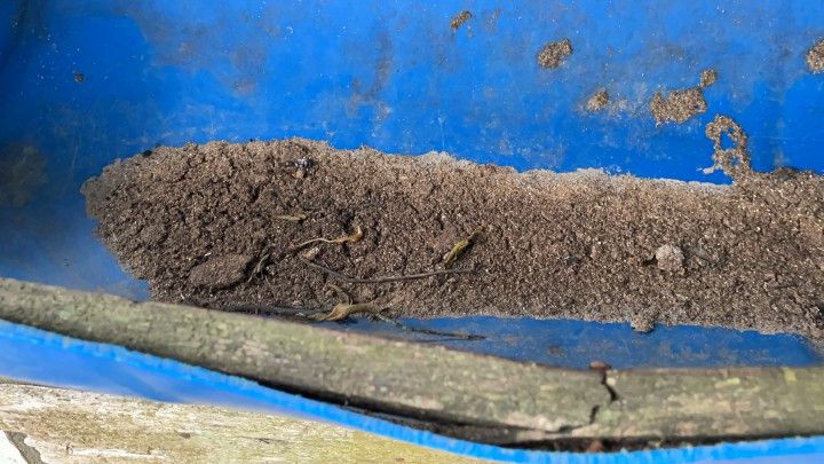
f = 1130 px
1. Can you measure the sprouting seedling at 334,241 to the thin root at 378,280, in centimeters? Leave out the unit.
3
2. point 41,22 vs point 181,348, which is further away
point 41,22
3. quick q: the sprouting seedling at 334,241 under 20 centimeters from the cam?
No
